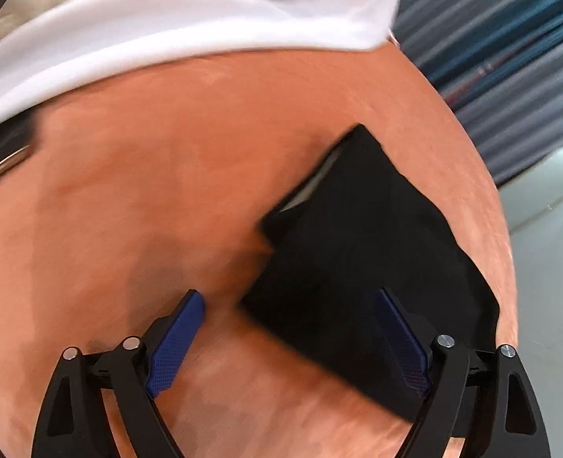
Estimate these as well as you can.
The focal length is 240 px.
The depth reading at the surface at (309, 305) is 13.2 cm.
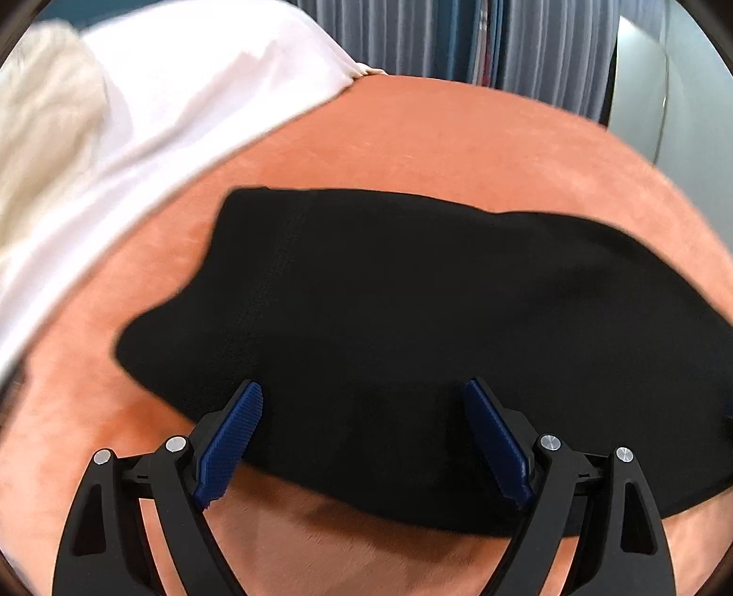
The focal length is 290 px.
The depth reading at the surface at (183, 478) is 5.5 cm.
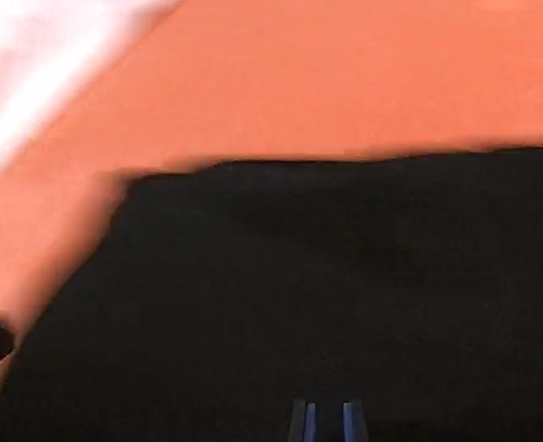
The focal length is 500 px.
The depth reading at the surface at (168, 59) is 74.5 cm.
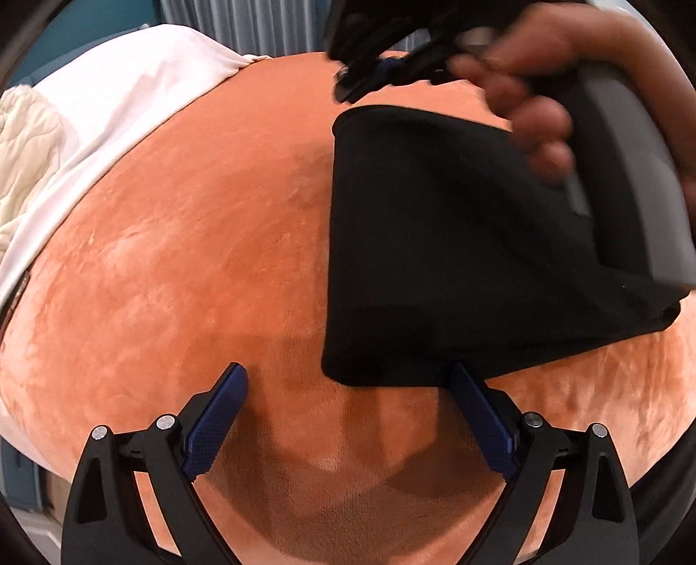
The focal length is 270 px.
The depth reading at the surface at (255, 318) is 13.5 cm.
